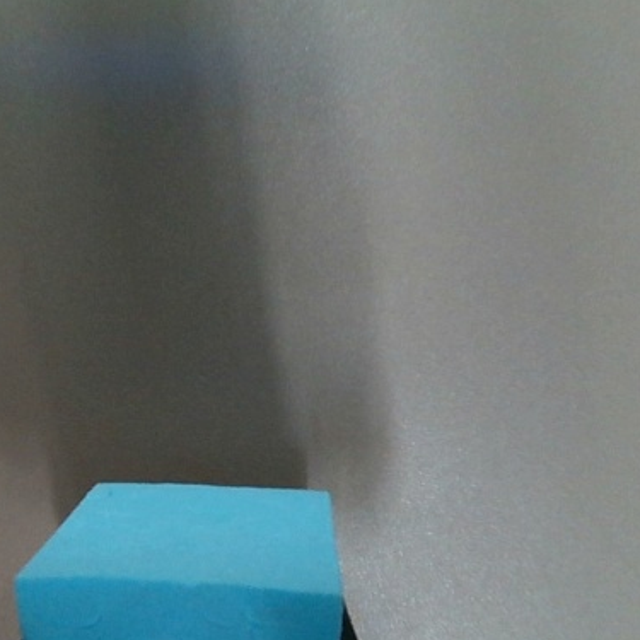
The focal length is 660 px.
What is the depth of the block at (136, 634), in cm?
11.8
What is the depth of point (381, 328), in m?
0.189
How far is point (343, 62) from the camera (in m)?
0.185
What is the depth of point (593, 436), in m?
0.188
